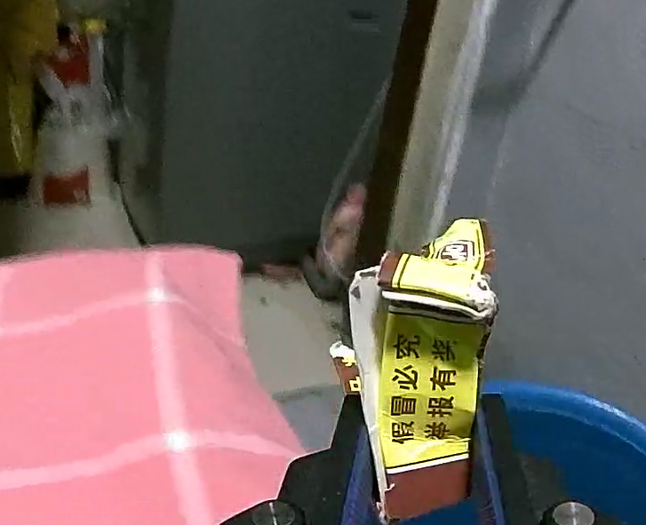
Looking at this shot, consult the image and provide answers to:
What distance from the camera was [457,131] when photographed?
2.639 ft

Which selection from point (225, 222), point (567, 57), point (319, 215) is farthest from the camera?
point (319, 215)

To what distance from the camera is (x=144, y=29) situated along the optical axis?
1075mm

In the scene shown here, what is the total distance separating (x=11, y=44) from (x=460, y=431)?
1.536 m

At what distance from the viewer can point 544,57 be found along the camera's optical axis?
737mm

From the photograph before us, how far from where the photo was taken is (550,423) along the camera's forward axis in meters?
0.382

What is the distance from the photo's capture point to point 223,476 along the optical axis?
19.3 centimetres

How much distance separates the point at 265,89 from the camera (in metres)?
1.031

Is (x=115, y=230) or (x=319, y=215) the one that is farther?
(x=115, y=230)

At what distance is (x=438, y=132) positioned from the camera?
2.644 feet

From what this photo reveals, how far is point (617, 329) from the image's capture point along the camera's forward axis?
2.209 ft

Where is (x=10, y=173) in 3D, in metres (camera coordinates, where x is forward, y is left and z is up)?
(1.389, 0.923, 0.255)

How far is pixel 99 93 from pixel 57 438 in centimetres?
139.4

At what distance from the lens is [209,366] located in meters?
0.253

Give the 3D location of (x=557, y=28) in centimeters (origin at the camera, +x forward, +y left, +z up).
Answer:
(70.3, -33.6, 35.3)

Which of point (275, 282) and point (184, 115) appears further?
point (275, 282)

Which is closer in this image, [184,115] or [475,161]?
[475,161]

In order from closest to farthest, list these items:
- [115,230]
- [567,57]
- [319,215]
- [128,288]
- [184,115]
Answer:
1. [128,288]
2. [567,57]
3. [184,115]
4. [319,215]
5. [115,230]

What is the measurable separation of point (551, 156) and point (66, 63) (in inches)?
48.92

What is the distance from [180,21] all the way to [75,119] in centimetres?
64.6

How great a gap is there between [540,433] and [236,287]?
256 mm

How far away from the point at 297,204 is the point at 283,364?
1.193ft

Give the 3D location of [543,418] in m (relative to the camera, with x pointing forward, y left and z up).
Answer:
(0.383, -0.167, -0.121)
